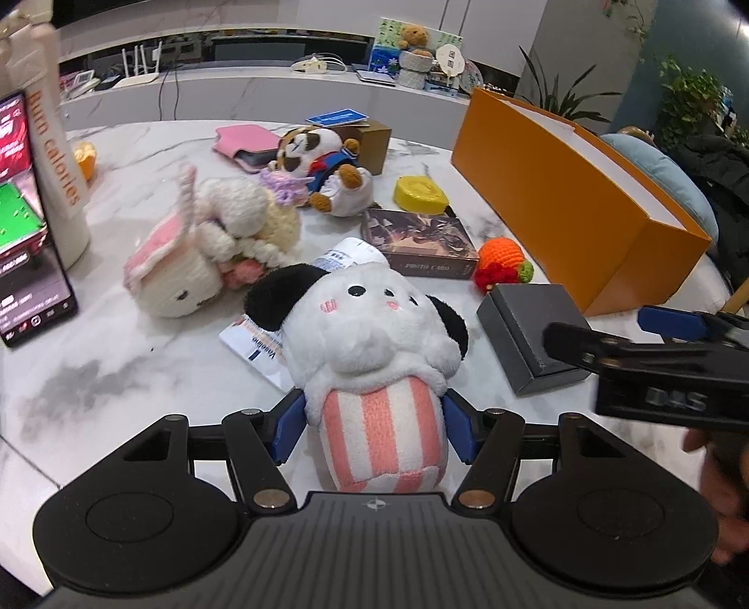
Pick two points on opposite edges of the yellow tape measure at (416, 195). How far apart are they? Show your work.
Physical span ≈ 5.0 cm
Edge pixels: (392, 195), (446, 195)
Span in the image = 446 - 392 = 54 px
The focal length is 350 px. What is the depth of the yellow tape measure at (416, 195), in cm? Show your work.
Depth = focal length · physical span / span in the image = 350 · 5.0 / 54 = 32.4 cm
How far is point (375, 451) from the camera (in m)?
0.107
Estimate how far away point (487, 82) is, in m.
1.414
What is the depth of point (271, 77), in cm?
105.8
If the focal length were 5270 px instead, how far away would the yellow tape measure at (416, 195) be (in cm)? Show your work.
Depth = focal length · physical span / span in the image = 5270 · 5.0 / 54 = 488.0 cm
